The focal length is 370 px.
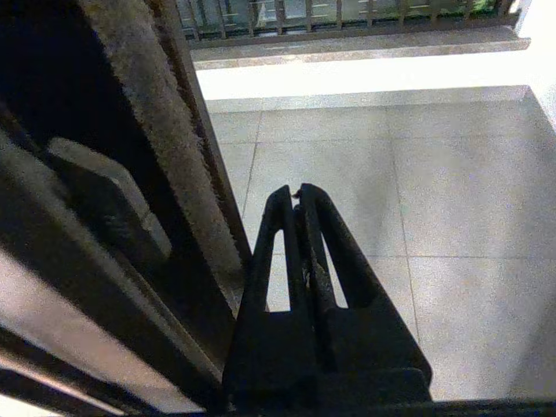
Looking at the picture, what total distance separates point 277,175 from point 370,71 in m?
0.60

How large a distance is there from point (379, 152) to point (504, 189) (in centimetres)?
44.6

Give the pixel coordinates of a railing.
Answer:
(335,14)

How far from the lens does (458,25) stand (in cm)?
151.0

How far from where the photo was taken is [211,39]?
64.02 inches

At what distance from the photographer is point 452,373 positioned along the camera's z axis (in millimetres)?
987

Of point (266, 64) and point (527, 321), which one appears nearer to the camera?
point (527, 321)

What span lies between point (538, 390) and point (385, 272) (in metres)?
0.47

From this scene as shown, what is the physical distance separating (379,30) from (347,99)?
0.31 metres

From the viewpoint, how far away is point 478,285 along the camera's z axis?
1.11m

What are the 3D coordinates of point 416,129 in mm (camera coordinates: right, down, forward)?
(547, -315, 1485)

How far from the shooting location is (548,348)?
3.248 feet

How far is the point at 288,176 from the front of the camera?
1458mm

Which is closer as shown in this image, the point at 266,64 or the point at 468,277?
the point at 468,277

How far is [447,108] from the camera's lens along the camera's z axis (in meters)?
1.52

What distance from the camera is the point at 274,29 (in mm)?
1631

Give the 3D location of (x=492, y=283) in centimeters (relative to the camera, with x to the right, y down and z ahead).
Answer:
(63.6, 22.3, 110.7)
